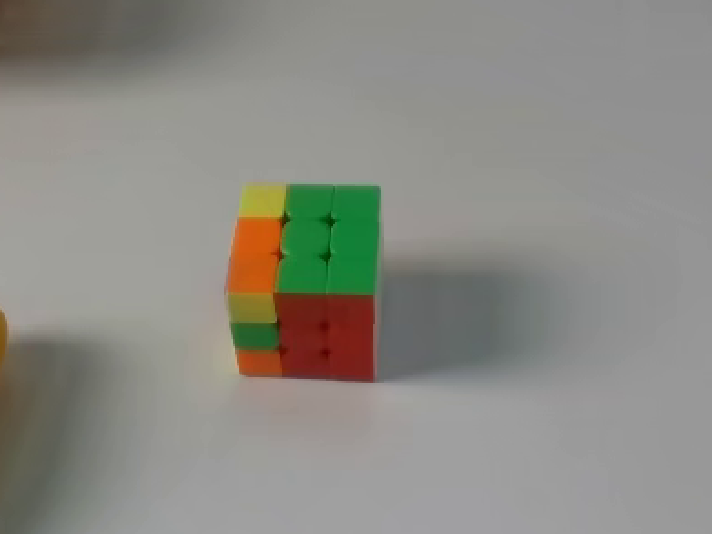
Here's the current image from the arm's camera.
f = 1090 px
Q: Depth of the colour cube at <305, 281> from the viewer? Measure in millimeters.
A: 394 millimeters.
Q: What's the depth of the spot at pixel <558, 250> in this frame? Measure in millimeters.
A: 478 millimeters.
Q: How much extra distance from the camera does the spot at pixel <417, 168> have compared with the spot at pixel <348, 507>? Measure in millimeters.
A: 105 millimeters.
